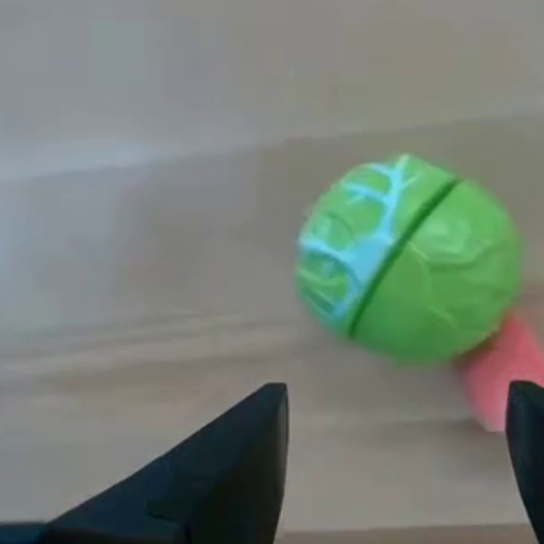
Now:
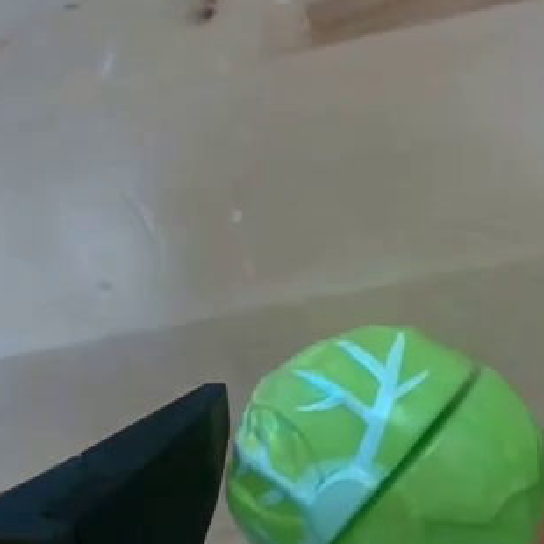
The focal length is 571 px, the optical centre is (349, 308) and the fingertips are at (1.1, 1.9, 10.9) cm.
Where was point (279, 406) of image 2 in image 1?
[329, 207]
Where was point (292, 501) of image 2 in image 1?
[340, 264]
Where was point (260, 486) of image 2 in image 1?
[318, 264]
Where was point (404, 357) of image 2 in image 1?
[406, 164]
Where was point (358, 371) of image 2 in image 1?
[377, 174]
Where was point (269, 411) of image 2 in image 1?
[322, 214]
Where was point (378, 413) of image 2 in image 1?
[391, 197]
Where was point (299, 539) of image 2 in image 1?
[346, 290]
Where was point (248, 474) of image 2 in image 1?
[310, 258]
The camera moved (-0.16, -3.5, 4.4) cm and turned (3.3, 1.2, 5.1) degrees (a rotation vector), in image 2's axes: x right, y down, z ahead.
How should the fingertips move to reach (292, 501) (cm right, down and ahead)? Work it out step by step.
In image 1: (340, 264)
Lens distortion: small
With the camera's turn undone = (340, 264) rotated by (-3.3, -1.2, -5.1) degrees = (326, 298)
Shift in y = 298 − 501 = -203 px
Pixels from centre = 298 − 308 = -10 px
Depth = (focal length × move down − pixels from centre × move ahead) ÷ shift = (571 × (-3.5) − (-10) × 4.4) ÷ (-203) = (-1998.5 − (-44)) ÷ (-203) = -1954.5 ÷ (-203) = 9.6 cm
Right of the camera = (x − centre x) × depth ÷ focal length = (292 − 349) × 9.6 ÷ 571 = -1.0 cm
Down from the camera = (y − centre y) × depth ÷ focal length = (501 − 308) × 9.6 ÷ 571 = 3.2 cm
From the fingertips = (right, down, depth) − fingertips = (-1.0, 3.2, 9.6) − (1.1, 1.9, 10.9) = (-2.1, 1.3, -1.3) cm
If I closed now, would that point be between the fingertips? maybe
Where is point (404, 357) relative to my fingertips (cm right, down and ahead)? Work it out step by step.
In image 1: (406, 164)
Lens distortion: small
With the camera's turn undone = (406, 164) rotated by (-3.3, -1.2, -5.1) degrees = (382, 195)
Shift in y = 195 − 357 = -162 px
Pixels from centre = 195 − 308 = -113 px
Depth = (focal length × move down − pixels from centre × move ahead) ÷ shift = (571 × (-3.5) − (-113) × 4.4) ÷ (-162) = (-1998.5 − (-497.2)) ÷ (-162) = -1501.3 ÷ (-162) = 9.3 cm
Right of the camera = (x − centre x) × depth ÷ focal length = (404 − 349) × 9.3 ÷ 571 = 0.9 cm
Down from the camera = (y − centre y) × depth ÷ focal length = (357 − 308) × 9.3 ÷ 571 = 0.8 cm
From the fingertips = (right, down, depth) − fingertips = (0.9, 0.8, 9.3) − (1.1, 1.9, 10.9) = (-0.2, -1.1, -1.6) cm
If I closed now, would that point be between the fingertips? maybe
